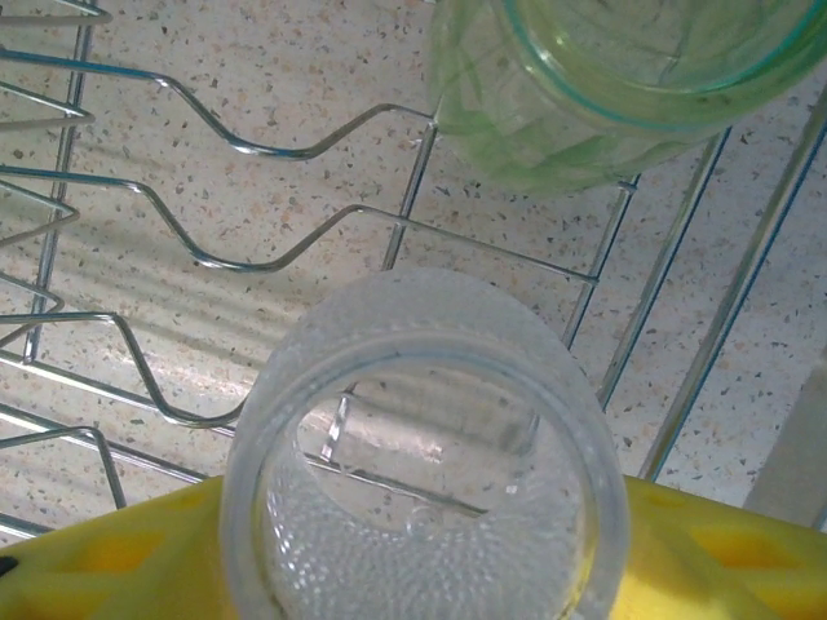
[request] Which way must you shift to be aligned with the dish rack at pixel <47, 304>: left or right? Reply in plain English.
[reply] To reach the dish rack at pixel <47, 304>, the hand has to go left.
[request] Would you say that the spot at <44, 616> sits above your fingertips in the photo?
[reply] No.
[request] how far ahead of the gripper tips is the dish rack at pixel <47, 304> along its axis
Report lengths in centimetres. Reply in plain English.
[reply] In the gripper's forward direction, the gap from the tips to the dish rack at pixel <47, 304> measures 11 centimetres.
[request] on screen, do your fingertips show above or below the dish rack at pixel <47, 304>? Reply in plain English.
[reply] In the photo, the fingertips are below the dish rack at pixel <47, 304>.
